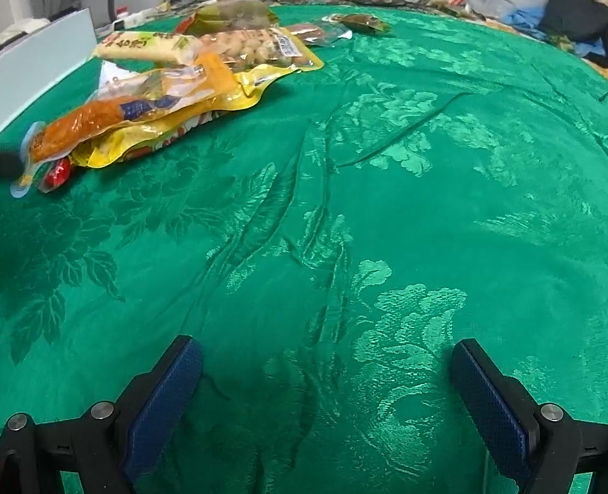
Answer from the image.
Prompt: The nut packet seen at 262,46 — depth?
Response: Roughly 0.268 m

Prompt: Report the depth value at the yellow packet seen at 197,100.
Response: Roughly 0.187 m

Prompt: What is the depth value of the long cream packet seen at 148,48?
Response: Roughly 0.222 m

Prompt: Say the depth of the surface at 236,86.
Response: Roughly 0.189 m

